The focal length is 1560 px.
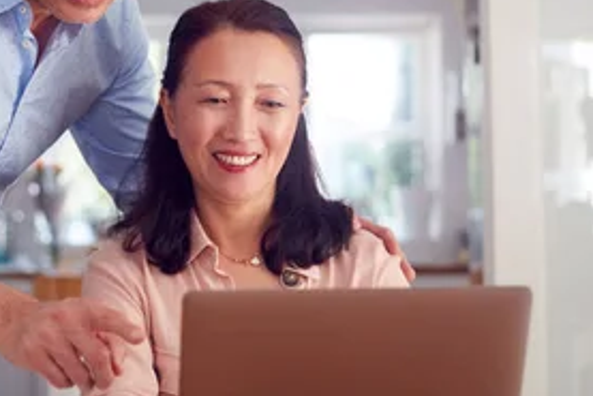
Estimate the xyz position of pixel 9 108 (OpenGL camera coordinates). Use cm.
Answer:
(-37, 12, -202)

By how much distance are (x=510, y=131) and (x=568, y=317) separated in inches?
19.5

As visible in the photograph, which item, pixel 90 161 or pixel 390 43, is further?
pixel 390 43

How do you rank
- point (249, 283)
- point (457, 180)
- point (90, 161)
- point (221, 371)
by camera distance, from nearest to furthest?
1. point (221, 371)
2. point (249, 283)
3. point (90, 161)
4. point (457, 180)

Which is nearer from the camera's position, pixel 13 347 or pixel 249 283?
pixel 13 347

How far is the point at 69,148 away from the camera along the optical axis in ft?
27.6

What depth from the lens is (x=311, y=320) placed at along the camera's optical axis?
1.24 metres

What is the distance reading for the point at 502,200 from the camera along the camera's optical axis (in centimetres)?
386

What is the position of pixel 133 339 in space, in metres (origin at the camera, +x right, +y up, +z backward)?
(-0.13, -0.11, -1.22)

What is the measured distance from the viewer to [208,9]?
2161mm

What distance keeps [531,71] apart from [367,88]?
15.3ft

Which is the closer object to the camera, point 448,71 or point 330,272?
point 330,272

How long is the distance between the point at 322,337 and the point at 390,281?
824 millimetres

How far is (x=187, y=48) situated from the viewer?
2.15 metres

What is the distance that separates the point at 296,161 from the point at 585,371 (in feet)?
6.49

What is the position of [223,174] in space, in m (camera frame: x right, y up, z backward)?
(-0.10, 0.03, -2.04)

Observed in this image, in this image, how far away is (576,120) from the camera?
3.95m

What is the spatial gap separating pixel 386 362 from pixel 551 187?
8.93ft

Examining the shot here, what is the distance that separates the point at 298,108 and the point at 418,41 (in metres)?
6.41

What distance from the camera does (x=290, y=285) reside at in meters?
1.98

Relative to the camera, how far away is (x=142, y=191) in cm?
213

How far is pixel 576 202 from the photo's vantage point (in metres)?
3.96

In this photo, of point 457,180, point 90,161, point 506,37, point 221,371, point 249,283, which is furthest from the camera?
point 457,180
